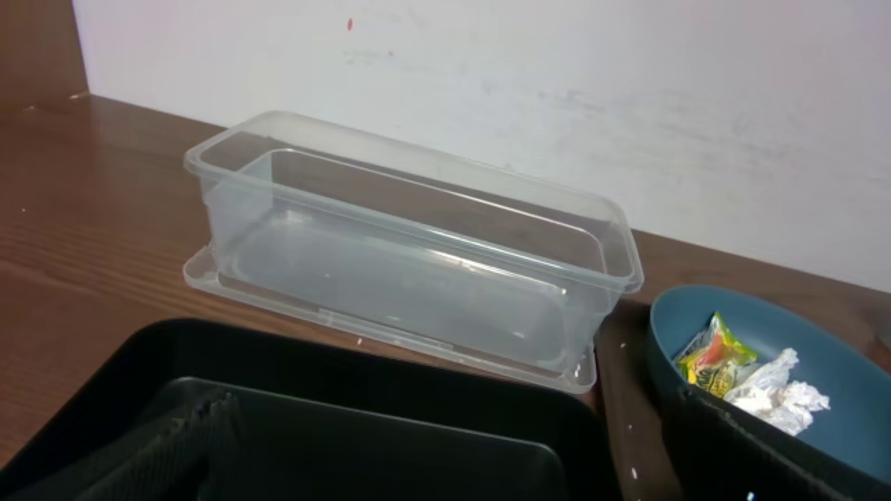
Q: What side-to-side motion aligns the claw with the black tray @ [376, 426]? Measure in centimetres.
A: Around 4.4 centimetres left.
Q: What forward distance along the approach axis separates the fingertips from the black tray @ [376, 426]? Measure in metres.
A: Estimated 0.129 metres.
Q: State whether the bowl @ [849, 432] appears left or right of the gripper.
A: The bowl @ [849, 432]? right.
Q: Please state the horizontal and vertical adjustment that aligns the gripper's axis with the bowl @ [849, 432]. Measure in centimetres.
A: Shift 30.9 centimetres right and 20.5 centimetres down.
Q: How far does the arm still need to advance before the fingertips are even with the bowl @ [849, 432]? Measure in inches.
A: That'd be 7.0 inches.
